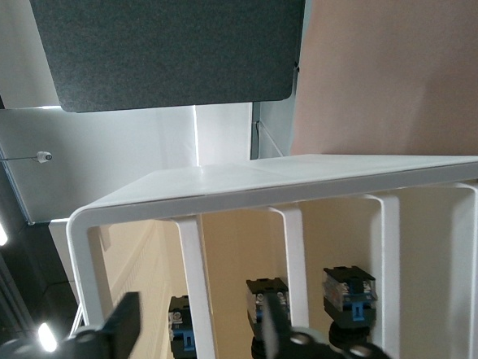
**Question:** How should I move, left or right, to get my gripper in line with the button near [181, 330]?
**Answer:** Left

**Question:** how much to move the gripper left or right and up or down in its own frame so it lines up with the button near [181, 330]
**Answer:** Left: 20 mm and down: 45 mm

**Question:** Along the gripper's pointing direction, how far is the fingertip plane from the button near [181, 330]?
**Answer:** 74 mm

